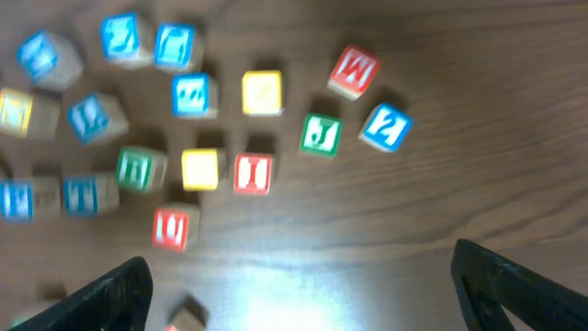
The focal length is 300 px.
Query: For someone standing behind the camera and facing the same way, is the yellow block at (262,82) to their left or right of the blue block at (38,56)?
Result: right
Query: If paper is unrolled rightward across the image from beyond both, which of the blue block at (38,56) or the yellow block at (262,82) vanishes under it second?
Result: the yellow block
